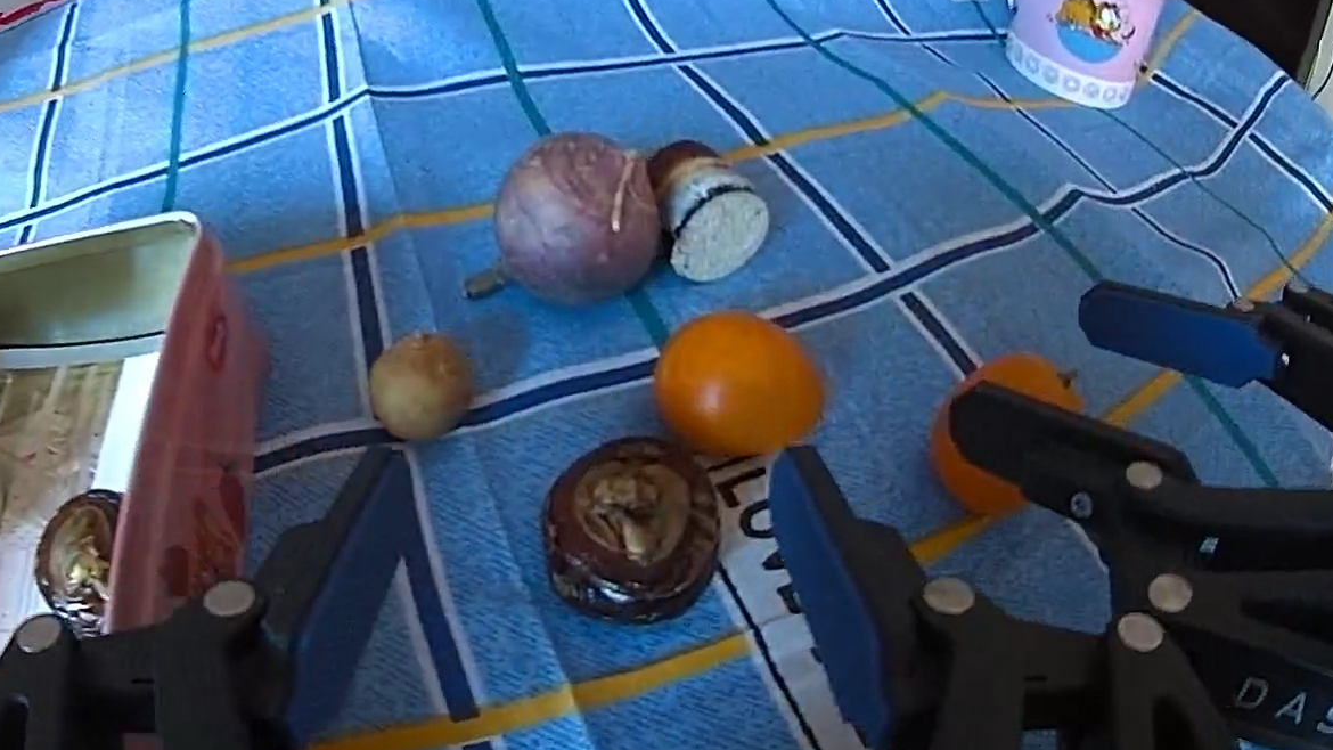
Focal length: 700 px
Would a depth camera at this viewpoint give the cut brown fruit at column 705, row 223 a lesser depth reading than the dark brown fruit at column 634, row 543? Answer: no
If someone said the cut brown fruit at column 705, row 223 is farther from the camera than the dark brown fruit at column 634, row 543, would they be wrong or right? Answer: right
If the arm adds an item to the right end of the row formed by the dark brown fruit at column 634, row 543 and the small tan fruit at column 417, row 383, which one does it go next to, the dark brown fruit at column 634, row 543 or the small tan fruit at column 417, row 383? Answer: the dark brown fruit
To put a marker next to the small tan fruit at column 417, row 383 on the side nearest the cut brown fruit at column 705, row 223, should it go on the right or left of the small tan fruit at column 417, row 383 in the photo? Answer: right
